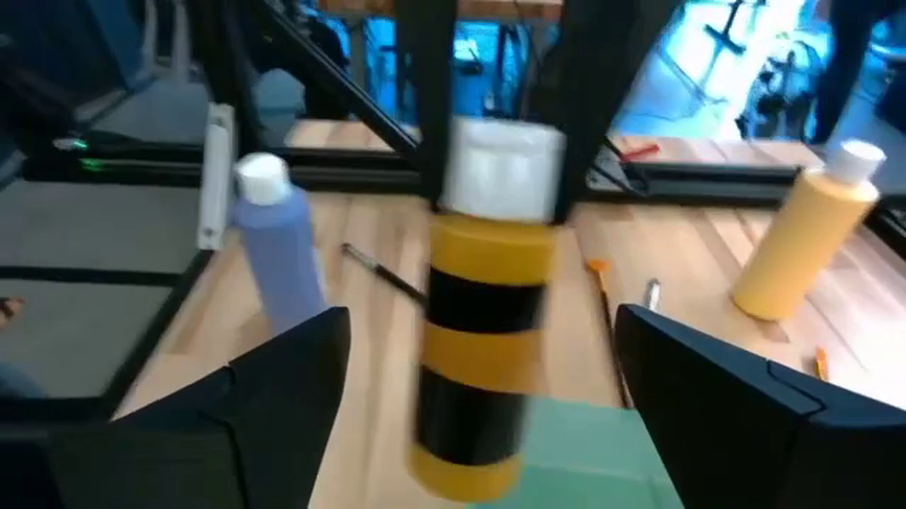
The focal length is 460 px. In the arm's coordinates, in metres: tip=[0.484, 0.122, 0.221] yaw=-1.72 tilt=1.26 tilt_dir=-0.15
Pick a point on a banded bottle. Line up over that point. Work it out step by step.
Banded bottle: at (490, 354)
Spot straight below the gripper: (495, 328)
Offset right in the image ≈ -0.002 m
Offset up in the image ≈ -0.003 m
Image right, in the arm's axes = (cos(yaw), sin(yaw)) = (cos(-1.72), sin(-1.72)) = (-0.149, -0.989)
Image up, in the arm's axes = (-sin(yaw), cos(yaw)) = (0.989, -0.149)
Move = offset right × image right + offset up × image up = -0.002 × (-0.149, -0.989) + (-0.003) × (0.989, -0.149) = (-0.003, 0.002) m
Goal = tip + move = (0.484, 0.122) + (-0.003, 0.002) = (0.481, 0.124) m
Length of the move = √((-0.003)² + 0.002²) = 0.004 m
Lined up already (within 0.02 m)? 0.004 < 0.02, so yes
